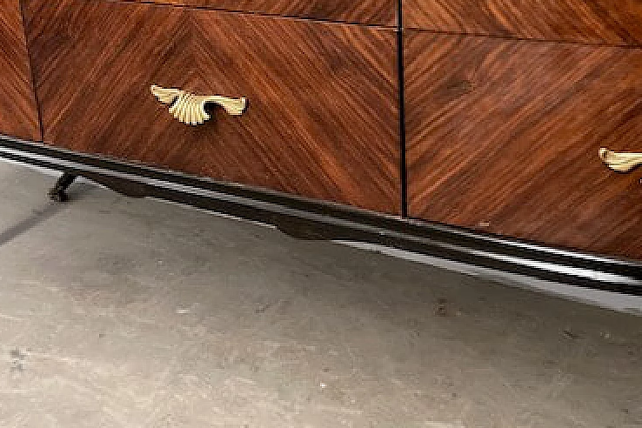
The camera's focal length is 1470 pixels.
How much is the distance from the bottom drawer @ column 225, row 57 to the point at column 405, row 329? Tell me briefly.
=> Approximately 0.60 m.
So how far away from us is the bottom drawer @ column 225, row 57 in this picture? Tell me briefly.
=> 1.67 m from the camera.
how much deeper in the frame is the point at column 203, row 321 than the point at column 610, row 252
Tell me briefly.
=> 0.61 m more distance.
